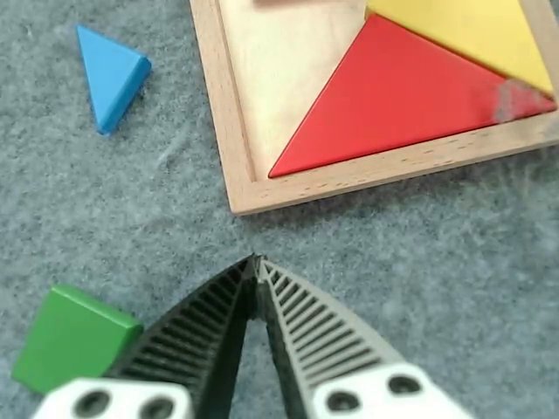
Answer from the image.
Quick one: the spot at 51,28 nearer the lens than the spot at 553,291? Reply YES or NO. NO.
0.06 m: is the spot at 445,292 farther than that from the camera? Reply YES or NO. YES.
Tell me by how much the spot at 397,272 is farther from the camera than the spot at 327,314. I need it in m. 0.036 m.
Tell me the distance from the camera to the spot at 121,394. I need it in m. 0.073 m.
What's the distance to the spot at 321,56 from the camera position in m? 0.145 m.
How far is the spot at 397,272 located from the spot at 553,291 in m? 0.047 m.
need distance the spot at 327,314 to the spot at 445,292
I need it in m. 0.053 m.
